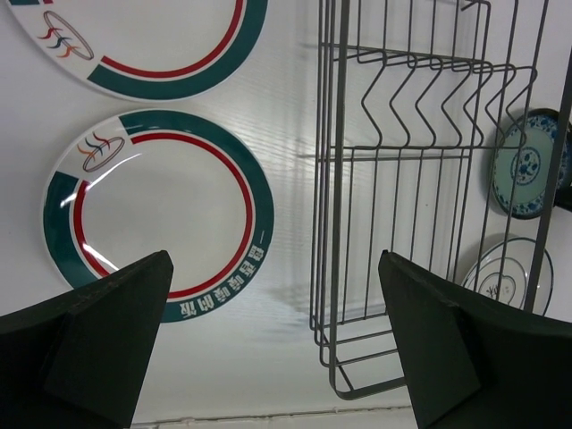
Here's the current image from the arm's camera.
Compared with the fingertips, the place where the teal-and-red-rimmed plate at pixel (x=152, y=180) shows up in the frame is higher.
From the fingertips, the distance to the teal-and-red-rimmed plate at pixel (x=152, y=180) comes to 8.5 inches.
